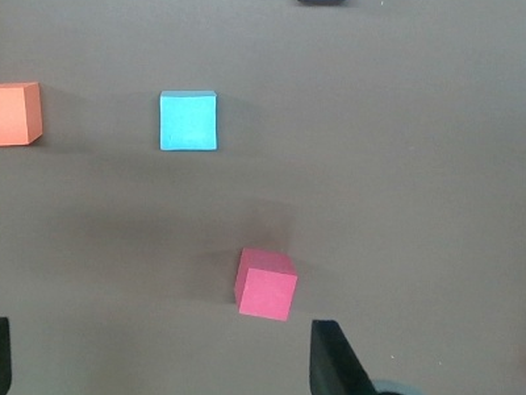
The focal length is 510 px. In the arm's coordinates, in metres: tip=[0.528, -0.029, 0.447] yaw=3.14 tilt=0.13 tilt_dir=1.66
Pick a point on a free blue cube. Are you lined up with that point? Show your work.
Free blue cube: at (188, 112)
Spot straight below the gripper: (180, 115)
Error right in the picture ≈ 0.010 m
Error up in the picture ≈ 0.003 m
Picture right, in the arm's axes = (cos(yaw), sin(yaw)) = (cos(3.14), sin(3.14)) = (-1.000, 0.002)
Picture up, in the arm's axes = (-sin(yaw), cos(yaw)) = (-0.002, -1.000)
Move = error right * picture right + error up * picture up = 0.010 * (-1.000, 0.002) + 0.003 * (-0.002, -1.000) = (-0.010, -0.003) m
New position = tip + move = (0.528, -0.029) + (-0.010, -0.003) = (0.518, -0.032) m
Length of the move = sqrt((-0.010)^2 + (-0.003)^2) = 0.010 m
Lined up (within 0.02 m)? 0.010 < 0.02, so yes
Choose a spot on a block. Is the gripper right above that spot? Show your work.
Block: at (4, 109)
Spot straight below the gripper: (180, 115)
Error right in the picture ≈ -0.187 m
Error up in the picture ≈ 0.012 m
Picture right, in the arm's axes = (cos(yaw), sin(yaw)) = (cos(3.14), sin(3.14)) = (-1.000, 0.002)
Picture up, in the arm's axes = (-sin(yaw), cos(yaw)) = (-0.002, -1.000)
Move = error right * picture right + error up * picture up = -0.187 * (-1.000, 0.002) + 0.012 * (-0.002, -1.000) = (0.187, -0.012) m
New position = tip + move = (0.528, -0.029) + (0.187, -0.012) = (0.715, -0.041) m
Length of the move = sqrt(0.187^2 + (-0.012)^2) = 0.187 m
Lined up (within 0.02 m)? 0.187 >= 0.02, so no
